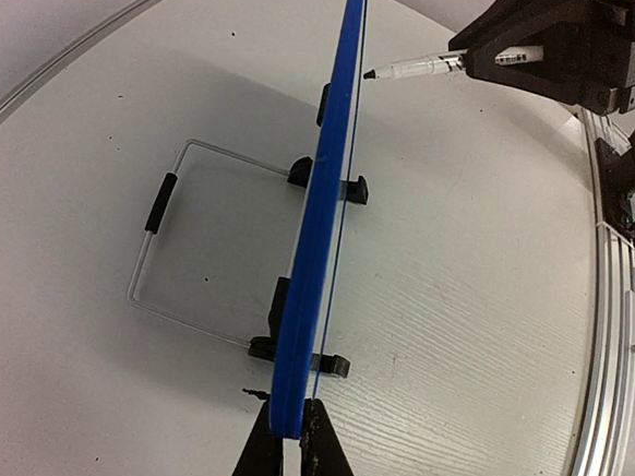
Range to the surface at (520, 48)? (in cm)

16.5 cm.

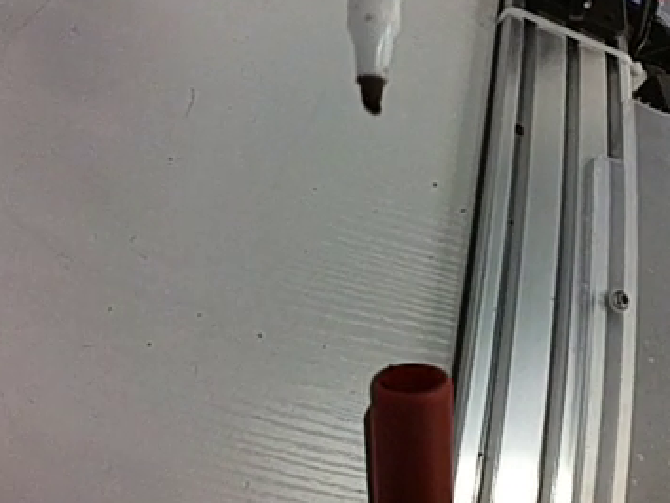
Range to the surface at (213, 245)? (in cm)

28.2 cm.

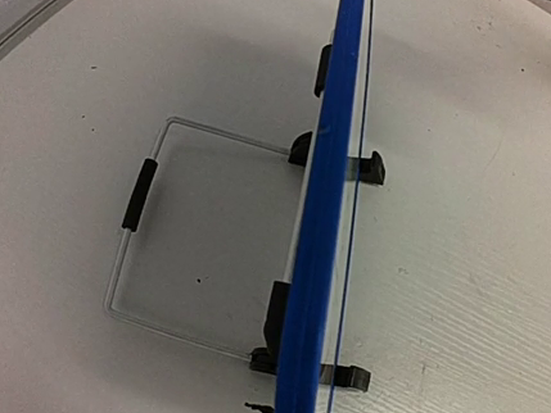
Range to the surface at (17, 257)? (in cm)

27.7 cm.

